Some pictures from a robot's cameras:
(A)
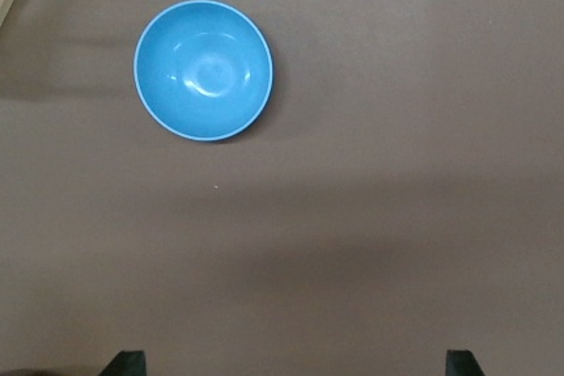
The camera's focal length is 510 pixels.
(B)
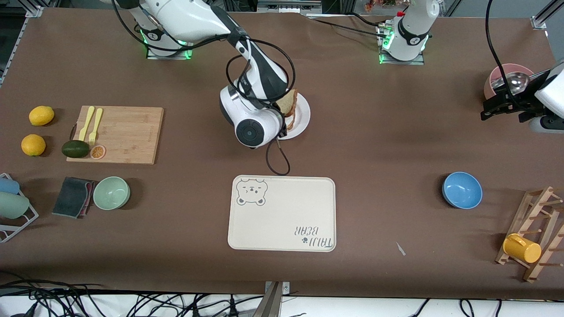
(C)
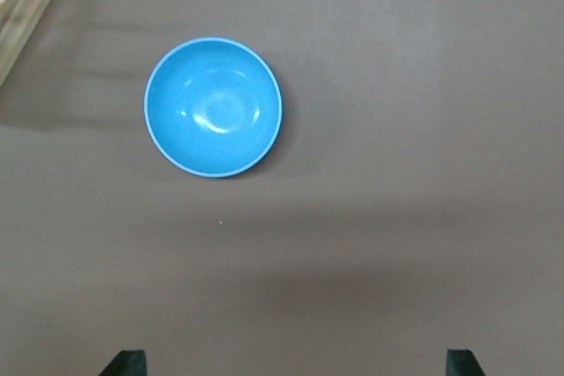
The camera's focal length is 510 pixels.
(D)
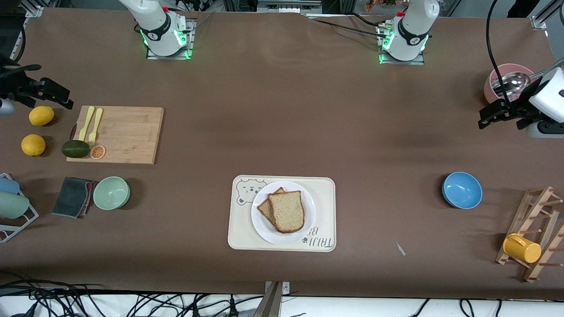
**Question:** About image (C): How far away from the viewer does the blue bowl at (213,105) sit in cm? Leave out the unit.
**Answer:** 54

